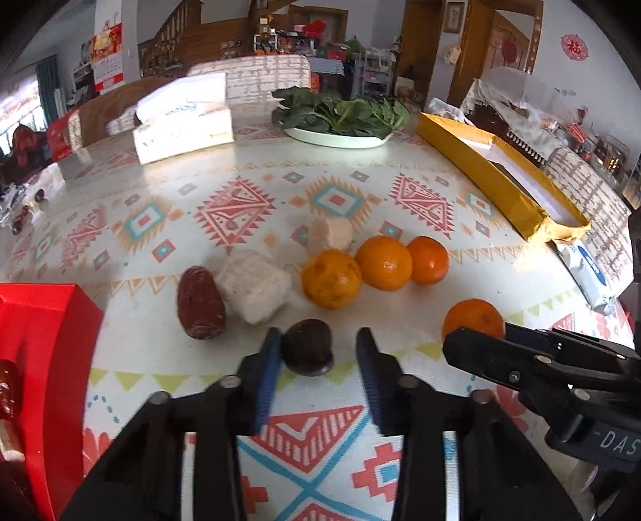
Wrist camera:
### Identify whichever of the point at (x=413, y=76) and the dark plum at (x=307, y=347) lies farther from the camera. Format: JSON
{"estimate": "point at (x=413, y=76)"}

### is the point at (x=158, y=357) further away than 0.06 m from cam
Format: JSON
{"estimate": true}

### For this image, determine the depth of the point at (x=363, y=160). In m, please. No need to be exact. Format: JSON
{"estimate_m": 0.28}

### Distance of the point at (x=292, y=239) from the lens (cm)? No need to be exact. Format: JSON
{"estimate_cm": 18}

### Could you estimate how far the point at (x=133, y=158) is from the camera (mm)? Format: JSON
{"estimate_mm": 280}

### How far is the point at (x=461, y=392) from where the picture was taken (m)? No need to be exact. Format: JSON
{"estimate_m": 0.11}

